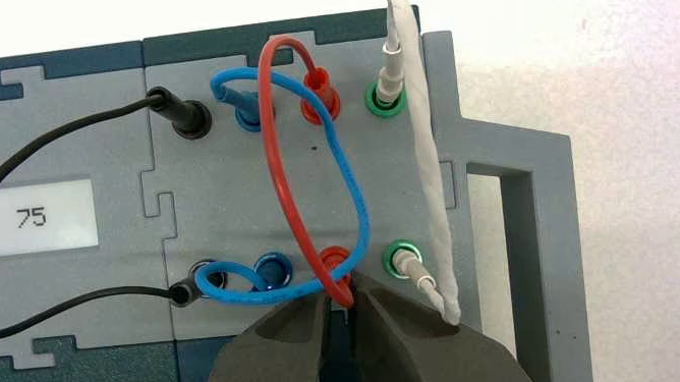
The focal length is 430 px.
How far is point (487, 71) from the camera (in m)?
0.231
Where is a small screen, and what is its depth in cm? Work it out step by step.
Location: (33, 218)
Edges: (28, 185), (35, 251)
Apparent size = √((35 − 28)² + (251 − 185)²) = 66 px
Real size ≈ 2.5 cm
Depth = focal length × real size / apparent size = 430 × 2.5 / 66 = 16.3 cm
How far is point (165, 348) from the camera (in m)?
0.161
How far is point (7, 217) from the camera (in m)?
0.163
